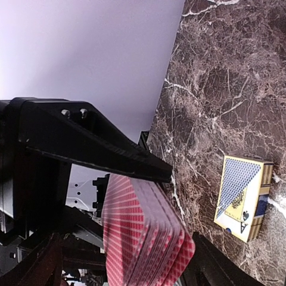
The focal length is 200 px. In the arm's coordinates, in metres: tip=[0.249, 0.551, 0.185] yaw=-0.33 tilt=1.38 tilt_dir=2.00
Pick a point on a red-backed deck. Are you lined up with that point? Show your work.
Red-backed deck: pixel (142, 238)
Where the gripper would land if lowered straight down: (125, 247)
Gap right in the image ≈ 0.032 m
Gap up in the image ≈ 0.008 m
Image right, in the arm's axes = (cos(yaw), sin(yaw)) = (cos(-0.33), sin(-0.33)) = (0.946, -0.324)
Image up, in the arm's axes = (-sin(yaw), cos(yaw)) = (0.324, 0.946)
Move = gap right · image right + gap up · image up = 0.032 · (0.946, -0.324) + 0.008 · (0.324, 0.946) = (0.033, -0.003) m
New position = tip + move = (0.249, 0.551) + (0.033, -0.003) = (0.282, 0.548) m
Length of the move = √(0.033² + (-0.003)²) = 0.033 m
Lined up (within 0.02 m)? 0.033 ≥ 0.02, so no
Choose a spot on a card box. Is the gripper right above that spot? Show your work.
Card box: pixel (242, 196)
Where the gripper would land if lowered straight down: (125, 247)
Gap right in the image ≈ -0.061 m (measured in the arm's xy plane; from this camera angle, the point appears right of the landing spot)
Gap up in the image ≈ 0.027 m
Image right, in the arm's axes = (cos(yaw), sin(yaw)) = (cos(-0.33), sin(-0.33)) = (0.946, -0.324)
Image up, in the arm's axes = (-sin(yaw), cos(yaw)) = (0.324, 0.946)
Move = gap right · image right + gap up · image up = -0.061 · (0.946, -0.324) + 0.027 · (0.324, 0.946) = (-0.049, 0.045) m
New position = tip + move = (0.249, 0.551) + (-0.049, 0.045) = (0.200, 0.596) m
Length of the move = √((-0.049)² + 0.045²) = 0.067 m
Lined up (within 0.02 m)? 0.067 ≥ 0.02, so no
